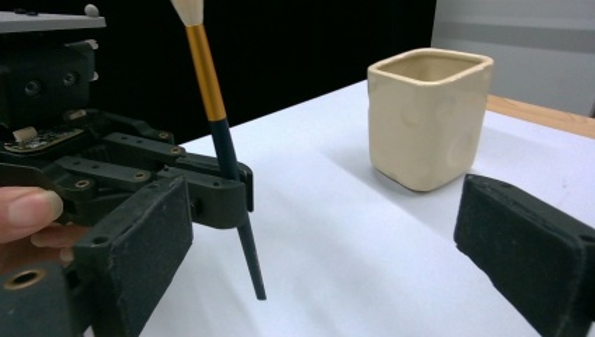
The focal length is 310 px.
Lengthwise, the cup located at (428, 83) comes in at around 0.135 m.
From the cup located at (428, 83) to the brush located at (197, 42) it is 0.171 m.
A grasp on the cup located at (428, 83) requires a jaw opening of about 0.093 m.
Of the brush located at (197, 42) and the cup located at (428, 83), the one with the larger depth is the cup.
